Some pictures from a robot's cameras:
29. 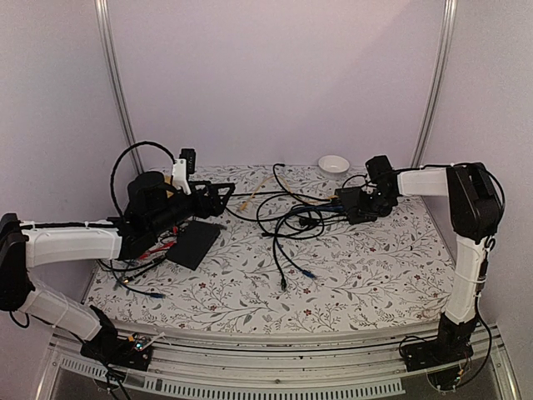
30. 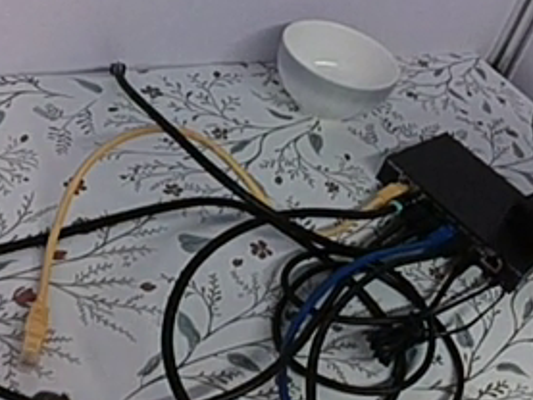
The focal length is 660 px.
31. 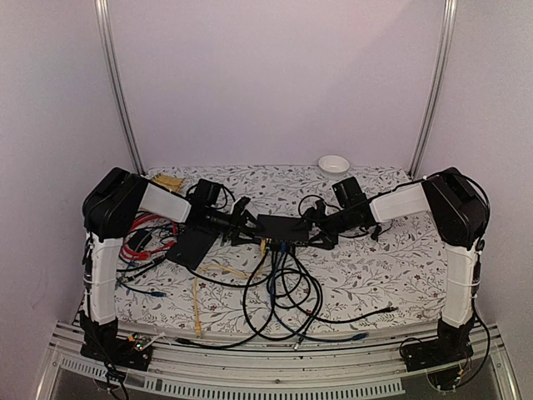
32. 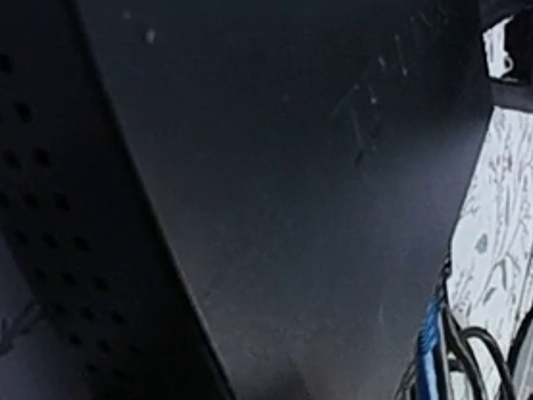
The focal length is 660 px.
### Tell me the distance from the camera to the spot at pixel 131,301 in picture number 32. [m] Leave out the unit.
0.068

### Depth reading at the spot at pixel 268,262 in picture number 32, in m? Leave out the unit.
0.078

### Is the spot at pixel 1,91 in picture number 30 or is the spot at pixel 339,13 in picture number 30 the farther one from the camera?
spot at pixel 339,13 in picture number 30

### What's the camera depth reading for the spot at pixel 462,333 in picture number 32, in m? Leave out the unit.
0.274

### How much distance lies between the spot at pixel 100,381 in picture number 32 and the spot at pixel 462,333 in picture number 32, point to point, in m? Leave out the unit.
0.222

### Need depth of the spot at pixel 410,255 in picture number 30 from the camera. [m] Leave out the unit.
0.494

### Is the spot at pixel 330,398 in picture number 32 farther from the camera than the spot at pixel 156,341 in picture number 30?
No.

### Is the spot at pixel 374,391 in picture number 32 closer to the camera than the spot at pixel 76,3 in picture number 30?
Yes.

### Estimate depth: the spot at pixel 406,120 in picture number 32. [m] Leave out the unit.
0.127

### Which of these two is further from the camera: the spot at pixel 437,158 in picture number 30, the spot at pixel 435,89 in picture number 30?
spot at pixel 435,89 in picture number 30

